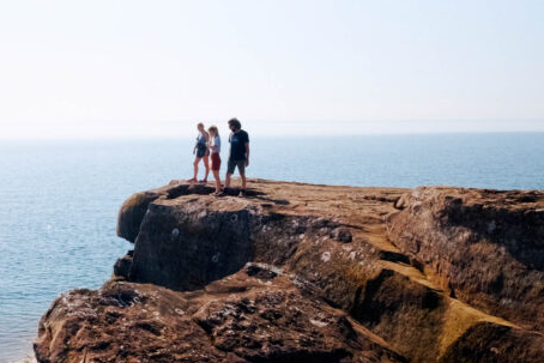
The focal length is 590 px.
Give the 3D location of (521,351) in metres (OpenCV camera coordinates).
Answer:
(5.16, 3.52, 12.28)

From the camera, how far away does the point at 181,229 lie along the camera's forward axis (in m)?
21.2

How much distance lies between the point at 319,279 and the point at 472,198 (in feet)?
14.7

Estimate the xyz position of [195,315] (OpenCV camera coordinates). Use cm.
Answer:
(-162, 287, 1270)

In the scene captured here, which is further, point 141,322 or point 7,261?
point 7,261

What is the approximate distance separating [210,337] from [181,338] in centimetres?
68

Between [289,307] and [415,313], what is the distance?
3.13 metres

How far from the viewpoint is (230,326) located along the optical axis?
12021 mm

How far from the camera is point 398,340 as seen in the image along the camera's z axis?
45.7ft

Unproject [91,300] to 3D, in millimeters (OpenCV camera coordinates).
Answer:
(-3777, 2493, 12487)

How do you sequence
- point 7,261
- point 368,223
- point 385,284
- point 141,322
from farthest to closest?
point 7,261 > point 368,223 > point 385,284 > point 141,322

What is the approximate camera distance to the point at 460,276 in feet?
46.5

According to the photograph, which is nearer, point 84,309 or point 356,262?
point 84,309

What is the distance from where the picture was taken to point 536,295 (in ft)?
42.2

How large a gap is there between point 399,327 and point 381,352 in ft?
5.08

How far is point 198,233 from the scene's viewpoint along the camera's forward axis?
20.6 meters

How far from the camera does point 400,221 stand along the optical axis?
16.9 metres

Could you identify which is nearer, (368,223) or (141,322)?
(141,322)

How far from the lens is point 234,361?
11063 millimetres

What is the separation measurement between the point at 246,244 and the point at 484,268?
752 cm

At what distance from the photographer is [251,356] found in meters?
11.3

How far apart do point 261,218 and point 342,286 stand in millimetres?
4234

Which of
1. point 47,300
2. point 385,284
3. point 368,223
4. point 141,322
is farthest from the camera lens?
point 47,300
